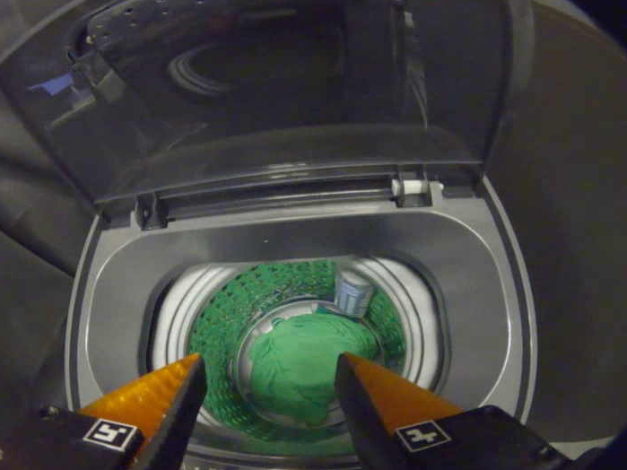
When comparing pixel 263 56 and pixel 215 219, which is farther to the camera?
pixel 215 219

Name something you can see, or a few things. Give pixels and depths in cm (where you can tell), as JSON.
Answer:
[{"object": "washing machine", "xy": [475, 279], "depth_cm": 18.6}, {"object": "dark translucent lid", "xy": [269, 73], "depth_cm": 15.1}, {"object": "clothes", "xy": [297, 364]}]

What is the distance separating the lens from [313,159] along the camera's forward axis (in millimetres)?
208

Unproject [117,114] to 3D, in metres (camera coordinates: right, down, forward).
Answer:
(-0.135, -0.103, 0.154)

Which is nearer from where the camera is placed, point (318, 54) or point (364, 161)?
point (318, 54)

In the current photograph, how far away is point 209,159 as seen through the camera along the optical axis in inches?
7.97

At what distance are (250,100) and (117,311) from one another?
0.214 meters

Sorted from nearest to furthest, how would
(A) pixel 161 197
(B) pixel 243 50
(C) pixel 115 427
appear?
(C) pixel 115 427 < (B) pixel 243 50 < (A) pixel 161 197

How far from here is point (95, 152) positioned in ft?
0.575

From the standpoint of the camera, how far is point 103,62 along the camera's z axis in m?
0.114

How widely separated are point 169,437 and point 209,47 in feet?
0.730

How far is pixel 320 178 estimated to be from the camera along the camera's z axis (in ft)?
0.673

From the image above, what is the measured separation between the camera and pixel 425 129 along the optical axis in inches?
7.52

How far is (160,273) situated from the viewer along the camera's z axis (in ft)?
0.734

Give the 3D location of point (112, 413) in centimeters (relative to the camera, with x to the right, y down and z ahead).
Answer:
(-7.5, 8.0, 6.9)

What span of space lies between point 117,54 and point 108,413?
224 mm

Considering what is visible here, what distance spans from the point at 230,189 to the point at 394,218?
0.404 feet

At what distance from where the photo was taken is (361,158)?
0.207m
